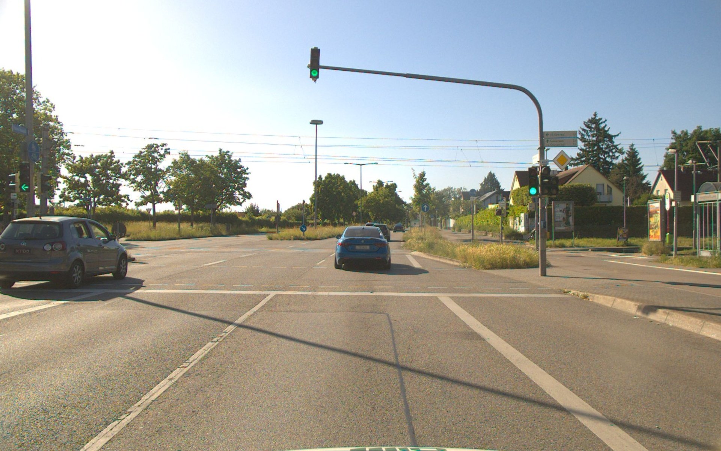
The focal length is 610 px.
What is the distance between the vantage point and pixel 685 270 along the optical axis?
19164mm

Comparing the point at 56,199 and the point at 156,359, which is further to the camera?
the point at 56,199

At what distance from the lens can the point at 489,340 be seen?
26.0 ft

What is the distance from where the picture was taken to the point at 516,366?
648 centimetres

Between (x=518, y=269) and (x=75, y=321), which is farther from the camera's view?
(x=518, y=269)

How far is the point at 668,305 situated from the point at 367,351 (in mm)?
6047

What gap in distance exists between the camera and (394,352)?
7.08 metres

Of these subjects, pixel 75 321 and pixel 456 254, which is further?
pixel 456 254

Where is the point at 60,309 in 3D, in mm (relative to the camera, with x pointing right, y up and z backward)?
(-5174, -1403, -10244)

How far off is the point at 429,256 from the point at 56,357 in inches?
854

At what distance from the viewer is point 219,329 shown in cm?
848

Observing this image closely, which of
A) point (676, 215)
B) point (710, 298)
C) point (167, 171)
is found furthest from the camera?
point (167, 171)

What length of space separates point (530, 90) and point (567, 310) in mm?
8763

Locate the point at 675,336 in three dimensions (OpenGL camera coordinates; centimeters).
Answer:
(426, -151, -836)

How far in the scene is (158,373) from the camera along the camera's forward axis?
604cm

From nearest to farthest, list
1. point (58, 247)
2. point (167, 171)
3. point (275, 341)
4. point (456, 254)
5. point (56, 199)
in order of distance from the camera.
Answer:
point (275, 341) < point (58, 247) < point (456, 254) < point (56, 199) < point (167, 171)

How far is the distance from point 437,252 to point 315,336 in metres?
19.5

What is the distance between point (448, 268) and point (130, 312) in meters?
12.7

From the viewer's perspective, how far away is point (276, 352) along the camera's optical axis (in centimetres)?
693

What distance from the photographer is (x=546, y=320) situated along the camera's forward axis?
970cm

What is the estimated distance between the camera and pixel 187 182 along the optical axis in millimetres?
78912

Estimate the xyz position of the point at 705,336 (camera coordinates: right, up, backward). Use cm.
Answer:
(473, -152, -845)

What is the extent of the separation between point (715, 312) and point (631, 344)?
263 cm
